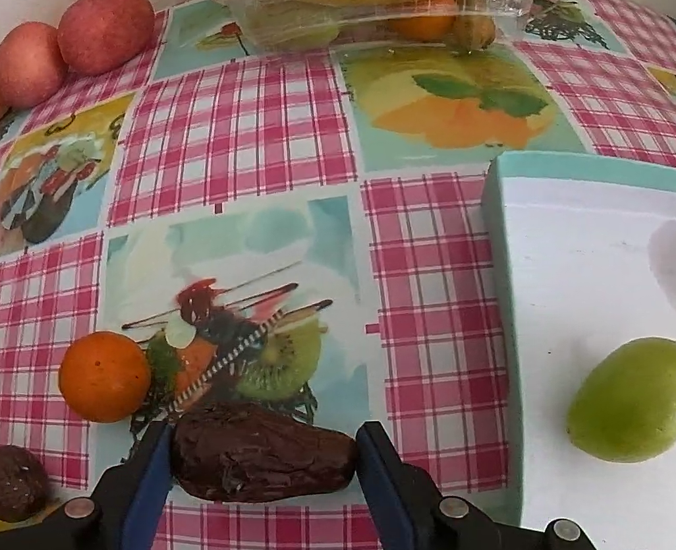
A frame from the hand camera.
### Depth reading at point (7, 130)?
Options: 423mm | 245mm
245mm

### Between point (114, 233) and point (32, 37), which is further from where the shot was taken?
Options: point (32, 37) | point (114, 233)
point (32, 37)

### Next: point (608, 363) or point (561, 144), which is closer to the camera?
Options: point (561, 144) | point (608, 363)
point (608, 363)

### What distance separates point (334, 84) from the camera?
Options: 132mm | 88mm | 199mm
199mm

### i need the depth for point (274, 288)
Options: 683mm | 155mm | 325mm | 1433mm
155mm

